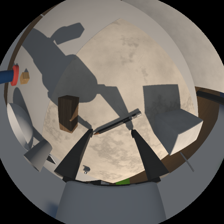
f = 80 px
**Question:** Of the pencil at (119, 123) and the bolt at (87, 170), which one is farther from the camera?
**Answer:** bolt

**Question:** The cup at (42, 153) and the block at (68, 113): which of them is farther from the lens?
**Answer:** cup

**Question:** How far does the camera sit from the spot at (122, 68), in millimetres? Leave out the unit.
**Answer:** 113

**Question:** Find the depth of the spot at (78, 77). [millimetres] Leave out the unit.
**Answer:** 118

